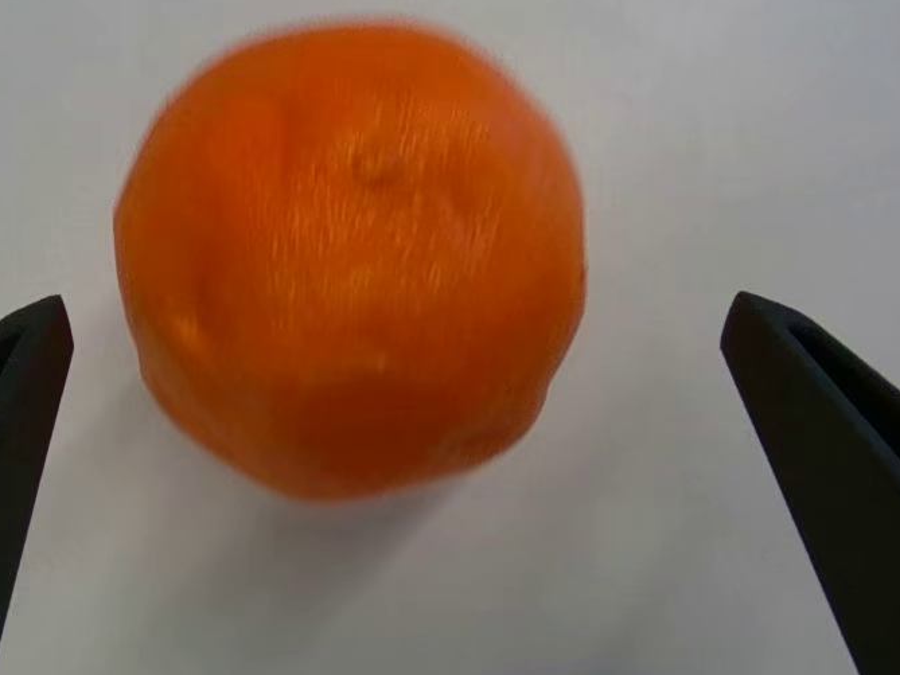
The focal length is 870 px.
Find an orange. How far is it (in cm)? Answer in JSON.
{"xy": [351, 274], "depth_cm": 10.8}
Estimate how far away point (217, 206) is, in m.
0.112
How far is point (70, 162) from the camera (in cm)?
19.0
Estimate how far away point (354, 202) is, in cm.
10.9
